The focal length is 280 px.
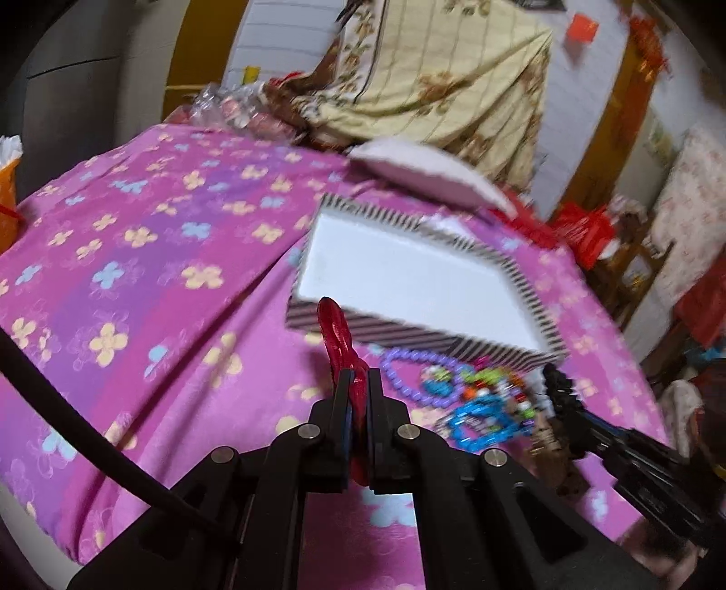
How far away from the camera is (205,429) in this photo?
0.478 ft

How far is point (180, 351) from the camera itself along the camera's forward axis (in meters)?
0.16

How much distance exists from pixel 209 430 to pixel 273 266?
0.563 ft

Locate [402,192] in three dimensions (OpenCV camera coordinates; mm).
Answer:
(93, -268, 628)

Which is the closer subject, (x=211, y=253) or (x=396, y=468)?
(x=396, y=468)

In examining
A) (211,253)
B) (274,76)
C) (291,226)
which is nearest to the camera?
(211,253)

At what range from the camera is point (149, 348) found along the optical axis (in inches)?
6.65

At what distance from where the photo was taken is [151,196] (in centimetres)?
30.7

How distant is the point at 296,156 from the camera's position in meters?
0.61

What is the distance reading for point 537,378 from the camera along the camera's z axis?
0.23m

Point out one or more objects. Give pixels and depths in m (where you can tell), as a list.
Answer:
- red bow [335,330]: 0.160 m
- purple bead bracelet [408,372]

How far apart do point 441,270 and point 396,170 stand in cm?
28.8

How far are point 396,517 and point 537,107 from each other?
1.34 meters

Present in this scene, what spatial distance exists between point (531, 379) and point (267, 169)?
22.15 inches

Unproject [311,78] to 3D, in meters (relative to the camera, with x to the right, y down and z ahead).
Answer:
(-0.191, -0.829, 0.764)

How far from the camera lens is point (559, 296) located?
527mm

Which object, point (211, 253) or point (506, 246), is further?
point (506, 246)

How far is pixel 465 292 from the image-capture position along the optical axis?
1.223ft
